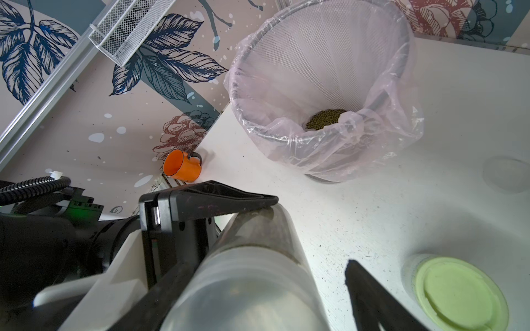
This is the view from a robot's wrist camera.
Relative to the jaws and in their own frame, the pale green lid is 227 millimeters to the right, 141 millimeters down and 68 millimeters forward.
